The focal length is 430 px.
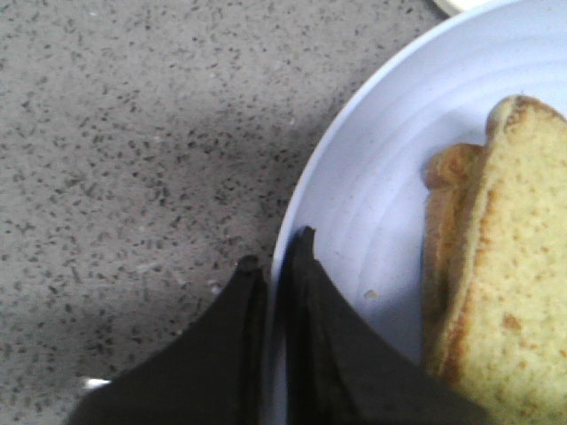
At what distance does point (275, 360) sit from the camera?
0.115 metres

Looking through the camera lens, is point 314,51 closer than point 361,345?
No

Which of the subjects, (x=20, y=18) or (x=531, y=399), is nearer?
(x=531, y=399)

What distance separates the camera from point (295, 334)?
4.04 inches

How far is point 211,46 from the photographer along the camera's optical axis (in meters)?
0.156

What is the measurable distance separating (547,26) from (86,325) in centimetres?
18.0

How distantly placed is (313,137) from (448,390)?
0.329ft

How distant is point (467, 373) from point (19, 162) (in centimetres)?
15.1

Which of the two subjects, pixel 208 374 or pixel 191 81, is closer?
pixel 208 374

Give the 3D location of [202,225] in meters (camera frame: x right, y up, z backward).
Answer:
(-0.027, -0.011, -0.145)

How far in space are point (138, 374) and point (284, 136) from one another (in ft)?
0.332

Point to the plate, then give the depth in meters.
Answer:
[372,178], 0.149 meters

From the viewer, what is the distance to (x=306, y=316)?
0.303 feet

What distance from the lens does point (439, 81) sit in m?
0.148

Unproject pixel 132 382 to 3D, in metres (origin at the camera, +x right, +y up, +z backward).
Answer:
(-0.021, -0.027, -0.062)

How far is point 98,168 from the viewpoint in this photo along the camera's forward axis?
146 millimetres

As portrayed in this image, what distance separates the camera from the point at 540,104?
137mm

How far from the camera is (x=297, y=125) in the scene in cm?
15.3
